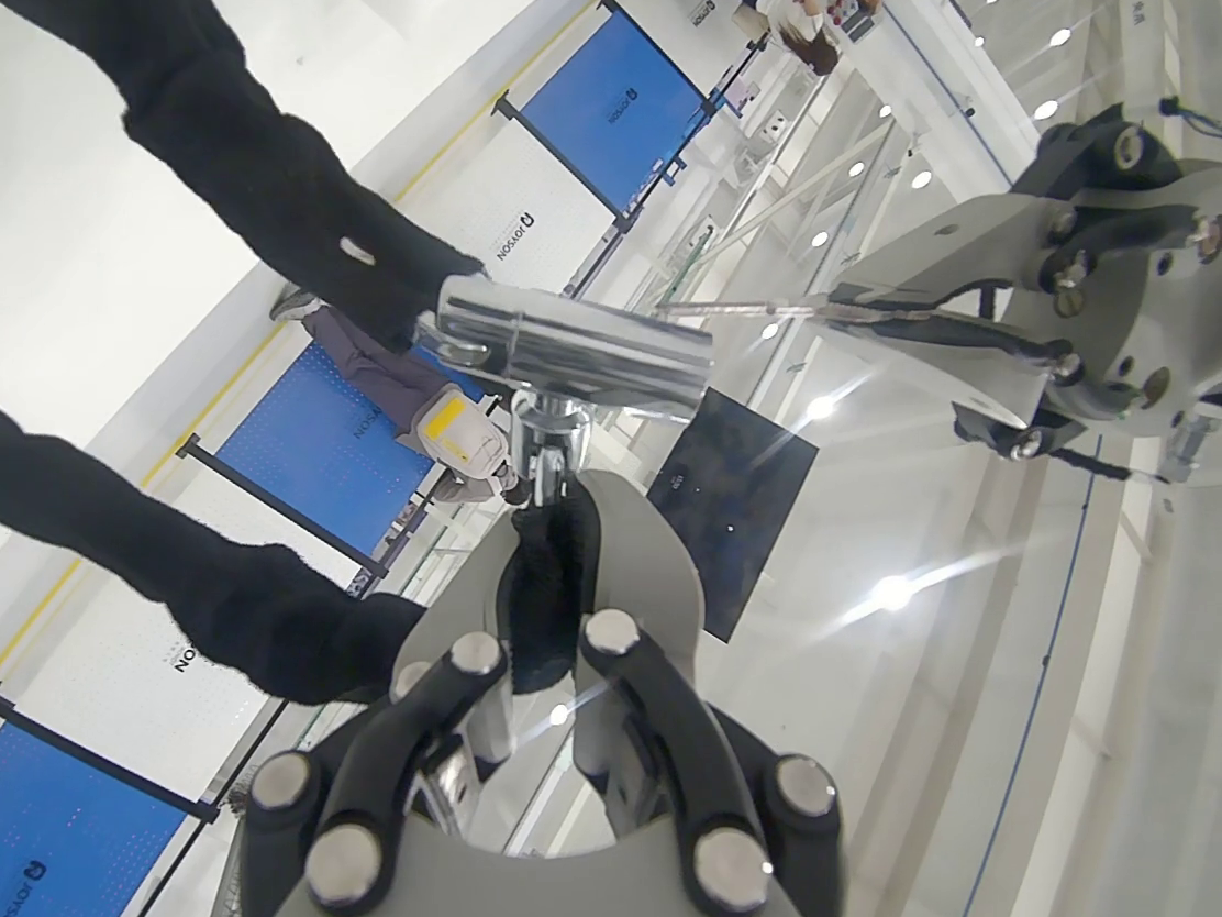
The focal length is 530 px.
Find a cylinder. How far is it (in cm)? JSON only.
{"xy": [585, 345], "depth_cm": 9.3}
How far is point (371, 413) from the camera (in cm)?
289.7
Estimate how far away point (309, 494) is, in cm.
282.3
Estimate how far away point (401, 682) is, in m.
0.08
